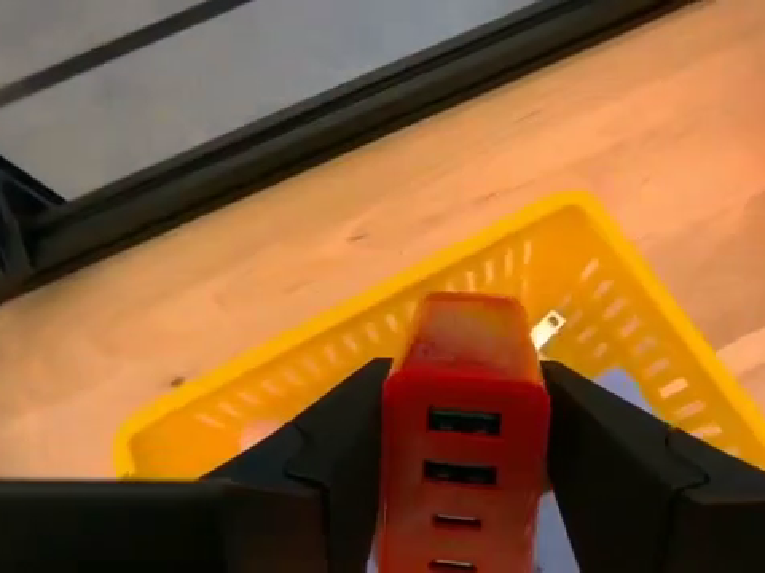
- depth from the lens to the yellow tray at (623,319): 156 millimeters
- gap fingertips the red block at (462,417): 32 millimeters
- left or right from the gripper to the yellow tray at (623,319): Right
